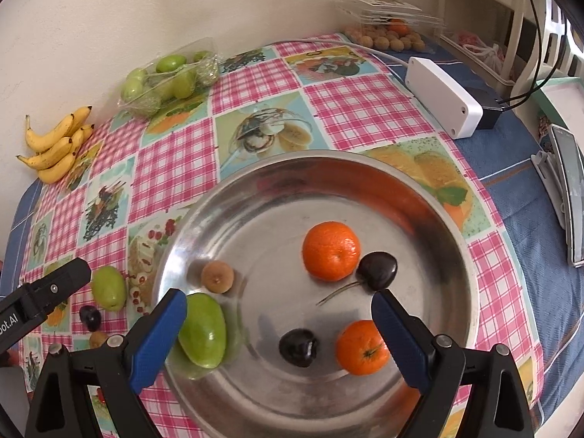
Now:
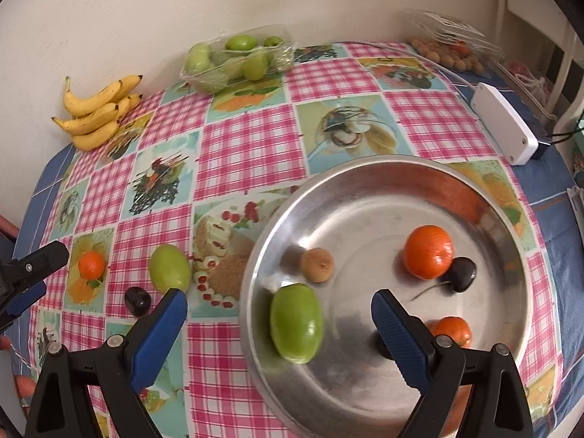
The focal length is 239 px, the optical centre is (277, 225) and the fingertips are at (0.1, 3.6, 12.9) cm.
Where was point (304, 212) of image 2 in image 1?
[205, 224]
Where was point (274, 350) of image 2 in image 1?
[186, 357]
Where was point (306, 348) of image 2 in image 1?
[209, 355]
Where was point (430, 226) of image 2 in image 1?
[326, 223]
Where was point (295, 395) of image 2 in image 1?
[209, 399]
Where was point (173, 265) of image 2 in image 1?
[108, 285]
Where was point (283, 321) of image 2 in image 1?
[187, 330]
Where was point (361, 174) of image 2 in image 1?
[260, 177]
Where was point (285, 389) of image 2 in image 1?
[198, 393]
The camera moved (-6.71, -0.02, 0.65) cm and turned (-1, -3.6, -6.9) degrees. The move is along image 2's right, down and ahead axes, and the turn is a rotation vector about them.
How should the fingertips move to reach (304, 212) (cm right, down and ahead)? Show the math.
Match in image 1: (205, 224)
Lens distortion: small
Corrected for the turn = (205, 224) rotated by (1, 3.6, 6.9) degrees = (222, 212)
Parallax in x = 222 - 304 = -82 px
Pixels from centre = 222 - 277 = -55 px
Depth = (focal length * move right - pixels from centre * move ahead) / parallax = (239 * (-6.71) - (-55) * 0.65) / (-82) = (-1603.69 - (-35.75)) / (-82) = -1567.94 / (-82) = 19.1 cm
Right of the camera = (x - centre x) * depth / focal length = (304 - 277) * 19.1 / 239 = 2.2 cm
Down from the camera = (y - centre y) * depth / focal length = (212 - 225) * 19.1 / 239 = -1.0 cm
From the fingertips = (right, down, depth) - fingertips = (2.2, -1.0, 19.1) - (0.1, 3.6, 12.9) = (2.1, -4.6, 6.2) cm
Between the fingers? no
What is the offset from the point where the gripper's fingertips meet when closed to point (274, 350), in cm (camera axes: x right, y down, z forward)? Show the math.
Match in image 1: (186, 357)
Lens distortion: too large to triangulate
Depth by eye ~ 15.0 cm
Right of the camera ~ -0.2 cm
Down from the camera ~ 8.7 cm
From the fingertips = (right, down, depth) - fingertips = (-0.2, 8.7, 15.0) - (0.1, 3.6, 12.9) = (-0.3, 5.1, 2.1) cm
Between the fingers? no
